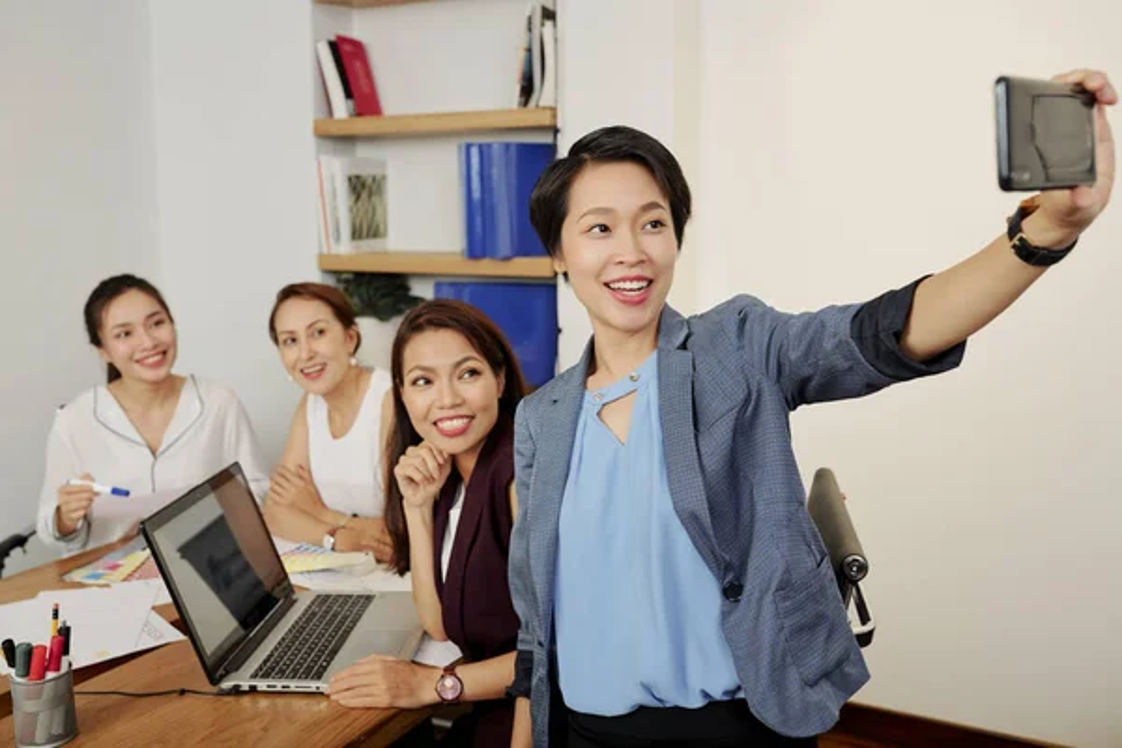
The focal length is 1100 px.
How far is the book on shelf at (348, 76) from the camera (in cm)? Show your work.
Edges: (339, 34), (358, 116)
Physical span parallel to the image plane ≈ 29.0 cm
Span in the image = √((358 - 339)² + (116 - 34)²) = 84 px
Distance from the camera = focal length · physical span / span in the image = 1100 · 29.0 / 84 = 379.8 cm
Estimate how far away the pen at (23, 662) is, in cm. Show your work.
Edges: (25, 641), (20, 677)
Physical span parallel to the image plane ≈ 5.2 cm
Span in the image = √((25 - 20)² + (677 - 641)²) = 36 px
Distance from the camera = focal length · physical span / span in the image = 1100 · 5.2 / 36 = 158.9 cm
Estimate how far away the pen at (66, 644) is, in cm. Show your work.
Edges: (65, 621), (65, 662)
Physical span parallel to the image plane ≈ 5.9 cm
Span in the image = 662 - 621 = 41 px
Distance from the camera = focal length · physical span / span in the image = 1100 · 5.9 / 41 = 158.3 cm
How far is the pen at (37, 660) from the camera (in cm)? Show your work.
Edges: (40, 644), (36, 680)
Physical span parallel to the image plane ≈ 5.3 cm
Span in the image = √((40 - 36)² + (680 - 644)²) = 36 px
Distance from the camera = focal length · physical span / span in the image = 1100 · 5.3 / 36 = 161.9 cm
